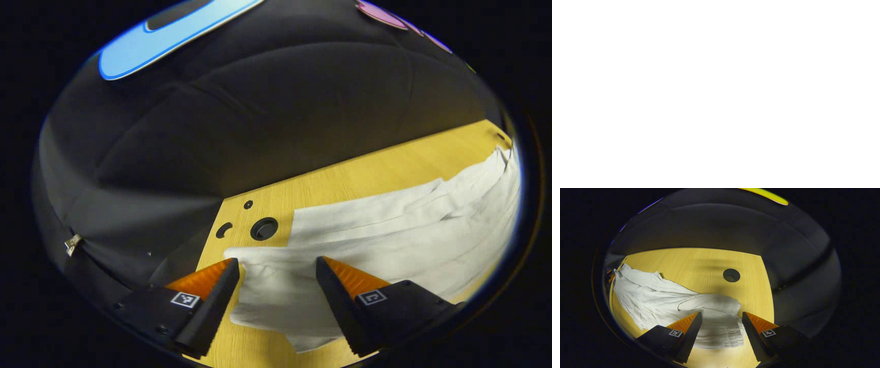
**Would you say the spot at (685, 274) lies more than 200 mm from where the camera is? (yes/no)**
Yes.

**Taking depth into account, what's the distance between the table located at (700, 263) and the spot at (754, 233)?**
Somewhere around 215 mm.

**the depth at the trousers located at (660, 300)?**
It's about 177 mm away.

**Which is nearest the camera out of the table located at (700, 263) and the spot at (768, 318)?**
the spot at (768, 318)

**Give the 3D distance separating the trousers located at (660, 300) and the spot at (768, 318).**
Around 316 mm.

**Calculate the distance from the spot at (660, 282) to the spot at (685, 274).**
Just about 91 mm.

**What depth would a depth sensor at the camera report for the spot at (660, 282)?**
That's 198 mm.

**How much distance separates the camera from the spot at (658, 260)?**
It's about 277 mm away.

